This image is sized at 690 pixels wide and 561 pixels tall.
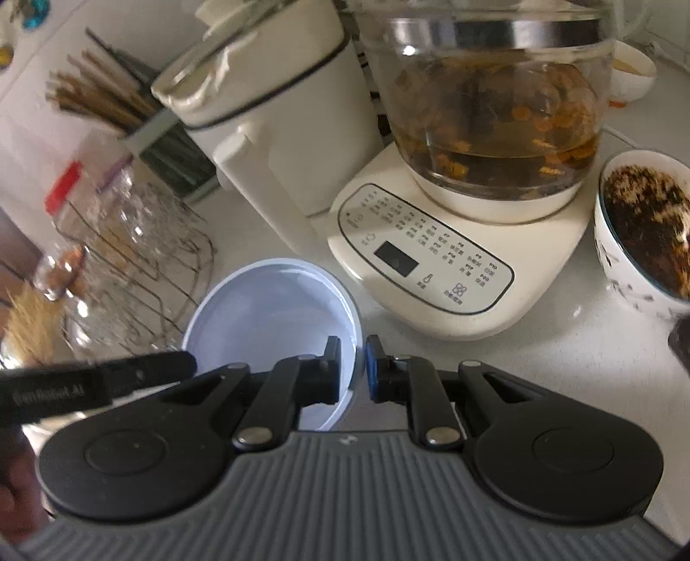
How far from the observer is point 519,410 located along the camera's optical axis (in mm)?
60

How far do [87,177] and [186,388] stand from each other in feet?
1.43

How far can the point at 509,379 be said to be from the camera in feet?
0.26

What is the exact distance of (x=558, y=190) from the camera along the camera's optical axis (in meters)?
0.16

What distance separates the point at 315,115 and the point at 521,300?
19.0 cm

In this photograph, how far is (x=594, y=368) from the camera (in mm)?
153

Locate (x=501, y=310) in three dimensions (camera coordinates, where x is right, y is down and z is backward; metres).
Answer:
(0.087, 0.026, -0.166)

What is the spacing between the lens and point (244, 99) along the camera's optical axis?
0.622ft

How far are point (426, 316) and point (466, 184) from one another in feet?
0.27

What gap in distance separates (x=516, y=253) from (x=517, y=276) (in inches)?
0.63

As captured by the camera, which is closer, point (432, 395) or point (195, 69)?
point (432, 395)

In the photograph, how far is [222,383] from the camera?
0.261 feet

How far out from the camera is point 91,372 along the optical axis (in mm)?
137

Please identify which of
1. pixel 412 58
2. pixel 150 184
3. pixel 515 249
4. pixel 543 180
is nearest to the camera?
pixel 412 58

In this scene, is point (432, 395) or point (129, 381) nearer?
point (432, 395)

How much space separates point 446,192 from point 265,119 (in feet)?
0.44

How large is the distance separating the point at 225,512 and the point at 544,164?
19.3cm

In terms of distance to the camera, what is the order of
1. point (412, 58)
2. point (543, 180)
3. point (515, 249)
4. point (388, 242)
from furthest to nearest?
point (388, 242), point (515, 249), point (543, 180), point (412, 58)

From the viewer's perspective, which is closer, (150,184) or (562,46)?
(562,46)

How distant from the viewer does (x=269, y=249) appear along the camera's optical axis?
0.30 meters

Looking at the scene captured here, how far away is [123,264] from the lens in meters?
0.25

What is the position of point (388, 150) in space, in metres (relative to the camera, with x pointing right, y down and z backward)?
(0.034, -0.100, -0.266)

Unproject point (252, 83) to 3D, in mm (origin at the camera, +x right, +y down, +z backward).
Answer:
(-64, -121, -181)
